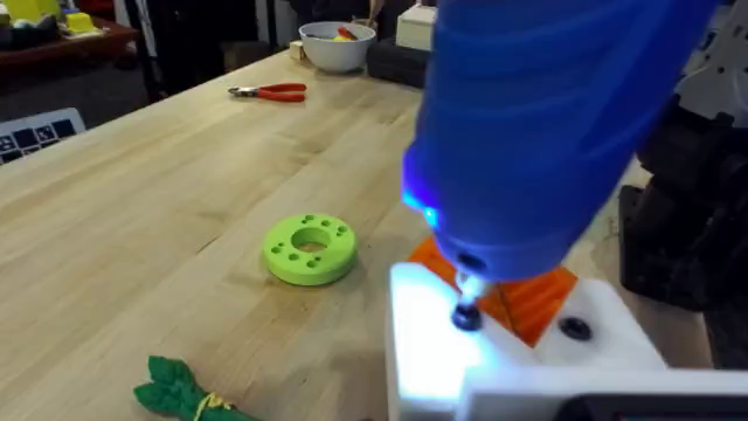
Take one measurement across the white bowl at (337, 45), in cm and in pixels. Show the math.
Actual span ≈ 12.5 cm
Edge pixels: (303, 47), (367, 47)
Span in pixels = 367 - 303 = 64 px
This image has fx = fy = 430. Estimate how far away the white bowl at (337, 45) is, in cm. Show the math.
Distance = focal length · actual span / span in pixels = 430 · 12.5 / 64 = 84.0 cm
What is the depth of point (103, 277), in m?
0.384
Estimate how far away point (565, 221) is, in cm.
8.7
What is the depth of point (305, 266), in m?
0.381
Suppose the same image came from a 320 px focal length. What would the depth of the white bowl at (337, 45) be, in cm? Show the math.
Distance = focal length · actual span / span in pixels = 320 · 12.5 / 64 = 62.5 cm
